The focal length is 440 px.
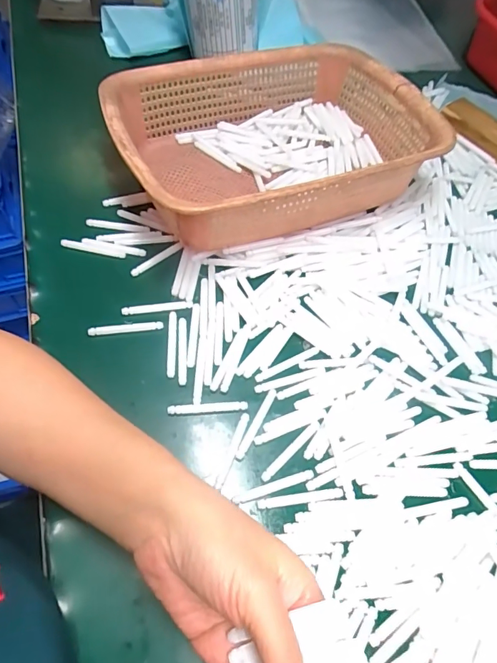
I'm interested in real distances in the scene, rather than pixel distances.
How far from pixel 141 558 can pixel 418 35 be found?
2.437 feet

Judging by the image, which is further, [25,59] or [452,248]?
[25,59]

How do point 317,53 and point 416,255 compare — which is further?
point 317,53

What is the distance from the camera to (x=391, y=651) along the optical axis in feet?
0.83

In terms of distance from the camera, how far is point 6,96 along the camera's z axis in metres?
0.72

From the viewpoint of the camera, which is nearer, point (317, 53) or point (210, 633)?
point (210, 633)

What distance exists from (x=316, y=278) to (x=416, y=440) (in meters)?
0.16

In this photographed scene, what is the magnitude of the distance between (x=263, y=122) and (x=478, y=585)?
1.506 ft

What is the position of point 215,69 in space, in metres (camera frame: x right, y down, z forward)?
(-0.034, -0.264, 0.446)

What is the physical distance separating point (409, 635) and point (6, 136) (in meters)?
0.81

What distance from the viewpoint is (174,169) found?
1.453 feet

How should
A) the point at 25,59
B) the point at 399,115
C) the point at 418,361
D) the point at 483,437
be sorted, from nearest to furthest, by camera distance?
the point at 483,437 → the point at 418,361 → the point at 399,115 → the point at 25,59

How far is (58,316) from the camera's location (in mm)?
359

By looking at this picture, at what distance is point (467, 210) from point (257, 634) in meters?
0.42

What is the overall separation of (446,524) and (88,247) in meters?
0.36

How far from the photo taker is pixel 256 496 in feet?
0.97

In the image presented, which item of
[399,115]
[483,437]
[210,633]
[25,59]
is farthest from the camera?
[25,59]

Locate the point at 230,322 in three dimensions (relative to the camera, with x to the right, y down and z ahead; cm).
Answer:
(-1.5, -0.7, 36.3)

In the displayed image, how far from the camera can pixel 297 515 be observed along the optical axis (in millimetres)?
291

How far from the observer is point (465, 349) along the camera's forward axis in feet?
1.19

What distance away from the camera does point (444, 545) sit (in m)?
0.28

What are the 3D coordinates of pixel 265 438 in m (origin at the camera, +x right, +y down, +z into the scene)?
(0.012, 0.077, 0.317)

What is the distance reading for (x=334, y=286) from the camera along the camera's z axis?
1.270 feet
